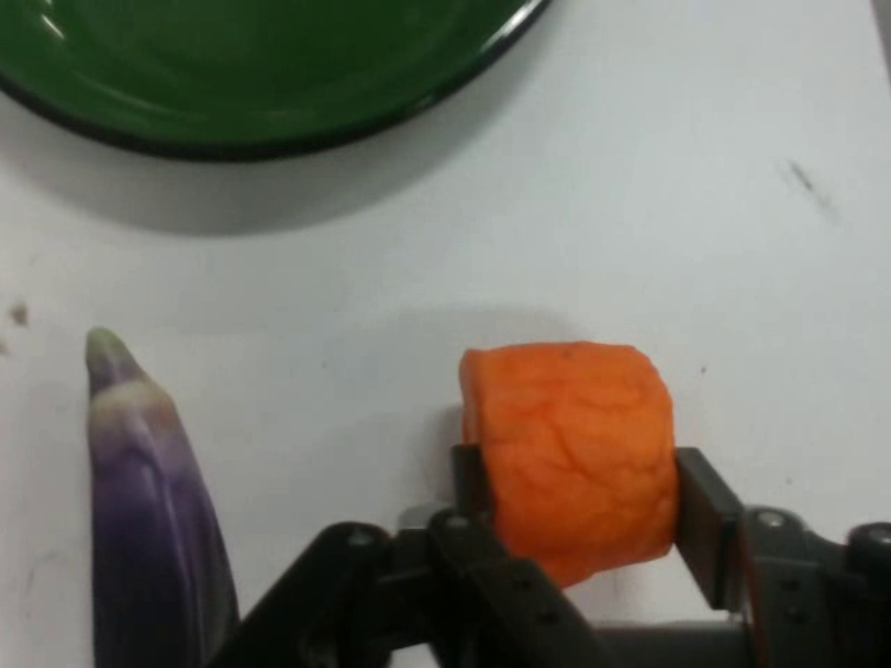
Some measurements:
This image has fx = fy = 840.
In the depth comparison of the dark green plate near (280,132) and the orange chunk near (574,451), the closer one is the orange chunk.
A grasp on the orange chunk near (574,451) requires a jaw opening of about 4 cm.
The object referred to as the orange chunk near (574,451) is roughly 5 cm long.
